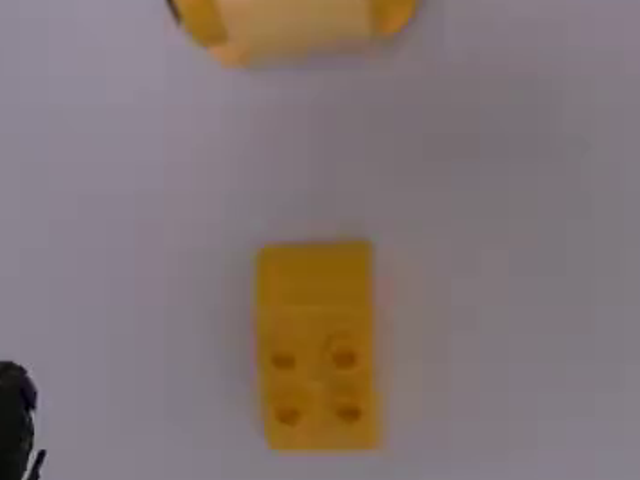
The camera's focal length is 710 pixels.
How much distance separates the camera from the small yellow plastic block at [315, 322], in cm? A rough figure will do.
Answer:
17cm
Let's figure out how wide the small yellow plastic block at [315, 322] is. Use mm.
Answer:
28mm
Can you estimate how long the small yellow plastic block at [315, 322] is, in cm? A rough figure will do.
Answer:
5cm
